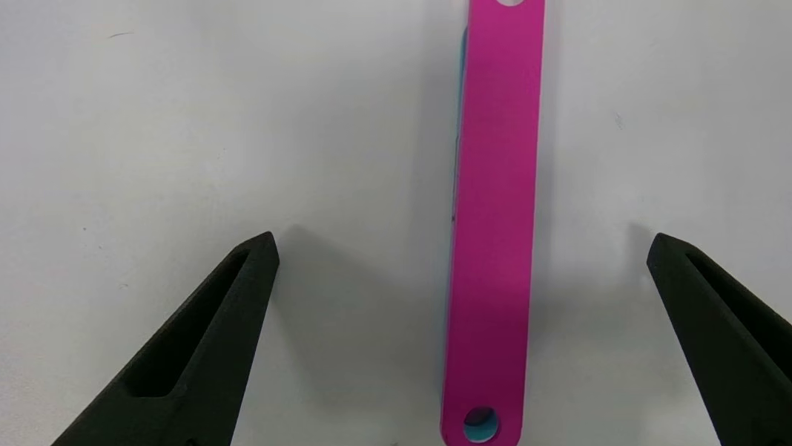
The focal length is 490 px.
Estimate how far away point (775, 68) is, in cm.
14.4
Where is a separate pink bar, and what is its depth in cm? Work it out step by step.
Location: (495, 223)
Endpoints: (453, 228), (533, 233)
Span in pixels = √((533 - 453)² + (233 - 228)²) = 80 px
Physical span ≈ 2.0 cm
Distance = focal length × physical span / span in pixels = 490 × 2.0 / 80 = 12.2 cm
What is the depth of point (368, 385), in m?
0.127
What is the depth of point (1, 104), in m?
0.127
